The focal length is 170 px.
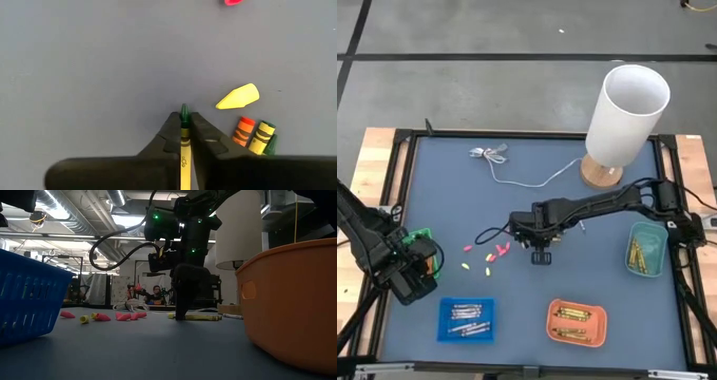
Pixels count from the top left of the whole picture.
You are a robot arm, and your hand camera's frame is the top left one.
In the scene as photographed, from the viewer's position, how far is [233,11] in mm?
91

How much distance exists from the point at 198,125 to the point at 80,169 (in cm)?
5.9

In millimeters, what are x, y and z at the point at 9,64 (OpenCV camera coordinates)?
(-85, -16, 92)

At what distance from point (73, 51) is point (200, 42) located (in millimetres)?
69

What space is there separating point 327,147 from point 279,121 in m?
0.040

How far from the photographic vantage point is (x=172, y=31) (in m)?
0.092

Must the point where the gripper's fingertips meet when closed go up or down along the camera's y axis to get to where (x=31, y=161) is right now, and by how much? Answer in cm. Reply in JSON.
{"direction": "down", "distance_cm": 2.2}

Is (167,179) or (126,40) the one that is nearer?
(167,179)

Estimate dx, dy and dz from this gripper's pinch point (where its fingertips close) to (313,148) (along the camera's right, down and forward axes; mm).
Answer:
(84, 17, 1)

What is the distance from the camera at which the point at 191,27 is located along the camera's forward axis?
0.092 m

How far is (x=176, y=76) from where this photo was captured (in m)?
0.097

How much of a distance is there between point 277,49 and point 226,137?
0.063 metres

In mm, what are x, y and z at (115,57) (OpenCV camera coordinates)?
(-29, -20, 93)

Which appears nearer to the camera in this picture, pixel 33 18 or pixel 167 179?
pixel 167 179

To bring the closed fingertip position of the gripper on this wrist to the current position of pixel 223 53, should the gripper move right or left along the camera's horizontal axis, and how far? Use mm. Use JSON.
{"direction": "right", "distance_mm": 21}

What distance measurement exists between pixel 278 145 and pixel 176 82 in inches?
3.04

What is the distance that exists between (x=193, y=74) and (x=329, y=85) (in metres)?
0.083

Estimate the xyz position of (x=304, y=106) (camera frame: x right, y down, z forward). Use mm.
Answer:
(83, 7, 104)

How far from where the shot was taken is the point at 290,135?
10.8 centimetres

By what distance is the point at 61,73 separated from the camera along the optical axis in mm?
94

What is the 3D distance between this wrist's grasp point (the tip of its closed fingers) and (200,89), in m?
0.025

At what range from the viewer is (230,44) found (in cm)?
9.5

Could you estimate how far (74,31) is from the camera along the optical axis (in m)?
0.090

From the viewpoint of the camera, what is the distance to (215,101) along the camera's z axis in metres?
0.101
